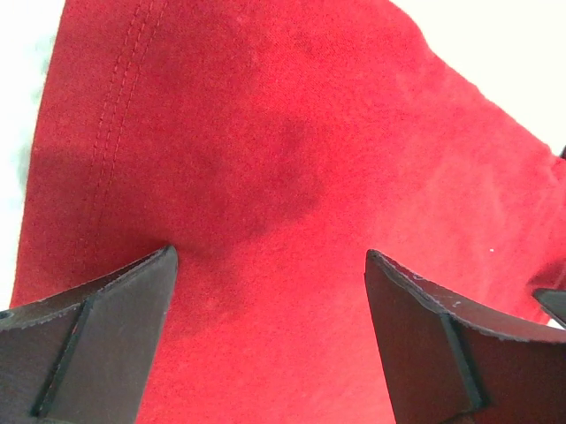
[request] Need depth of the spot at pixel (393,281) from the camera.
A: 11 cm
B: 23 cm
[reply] A
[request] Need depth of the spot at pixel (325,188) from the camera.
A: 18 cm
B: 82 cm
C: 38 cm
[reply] A
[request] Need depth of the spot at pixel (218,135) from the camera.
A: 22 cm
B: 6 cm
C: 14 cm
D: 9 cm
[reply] C
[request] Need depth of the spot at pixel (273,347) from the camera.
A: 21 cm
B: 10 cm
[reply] A
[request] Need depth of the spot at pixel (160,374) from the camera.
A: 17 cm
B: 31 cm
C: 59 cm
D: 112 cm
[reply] A
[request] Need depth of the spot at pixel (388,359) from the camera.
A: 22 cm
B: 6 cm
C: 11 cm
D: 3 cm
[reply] C
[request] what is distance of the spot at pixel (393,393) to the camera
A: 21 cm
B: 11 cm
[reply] B
